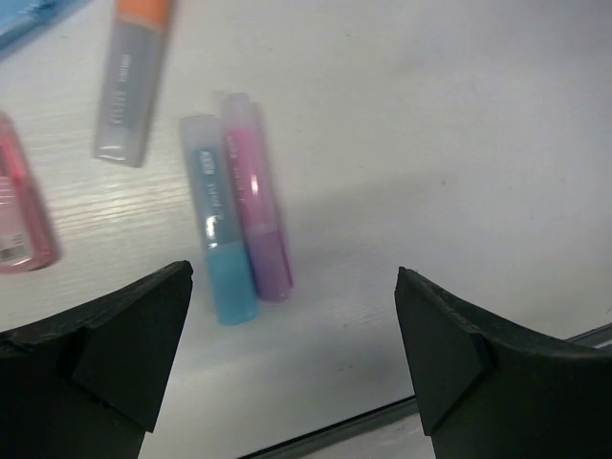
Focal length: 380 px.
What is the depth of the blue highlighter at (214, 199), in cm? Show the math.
Real size ≈ 11.8 cm
Edge pixels: (197, 116), (240, 322)
Apparent size = √((240 - 197)² + (322 - 116)²) = 210 px
Depth = focal length · real size / apparent size = 380 · 11.8 / 210 = 21.4 cm
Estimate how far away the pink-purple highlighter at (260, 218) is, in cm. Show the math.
Real size ≈ 12.2 cm
Edge pixels: (234, 95), (278, 302)
Apparent size = √((278 - 234)² + (302 - 95)²) = 212 px
Depth = focal length · real size / apparent size = 380 · 12.2 / 212 = 21.9 cm
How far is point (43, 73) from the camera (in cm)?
19.7
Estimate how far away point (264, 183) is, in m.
0.21
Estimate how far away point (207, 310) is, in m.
0.22
